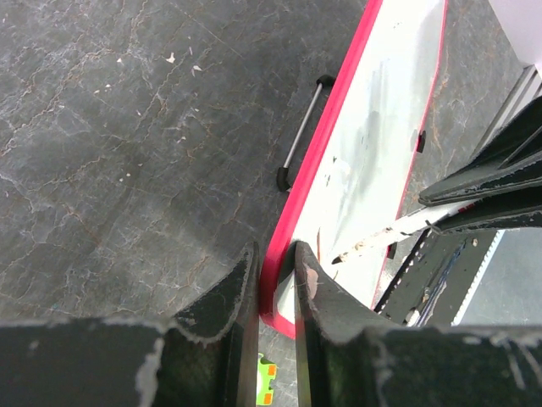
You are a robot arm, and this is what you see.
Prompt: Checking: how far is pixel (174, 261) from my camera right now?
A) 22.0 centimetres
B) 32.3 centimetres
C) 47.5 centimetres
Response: B

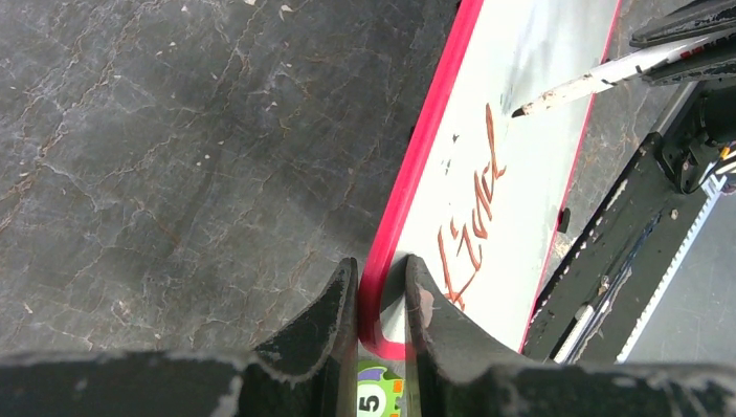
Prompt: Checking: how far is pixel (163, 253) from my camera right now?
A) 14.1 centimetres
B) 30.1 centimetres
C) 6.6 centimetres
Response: B

